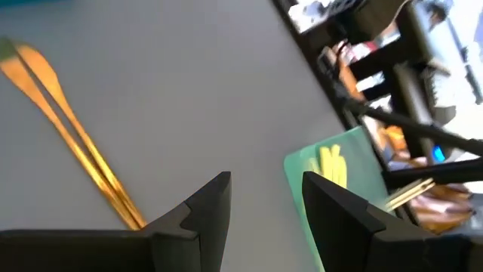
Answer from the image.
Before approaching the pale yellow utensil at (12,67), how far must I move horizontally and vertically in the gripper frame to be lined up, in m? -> Left by 0.218 meters and up by 0.041 meters.
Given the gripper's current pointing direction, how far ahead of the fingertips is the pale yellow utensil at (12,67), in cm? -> Approx. 12.9 centimeters.
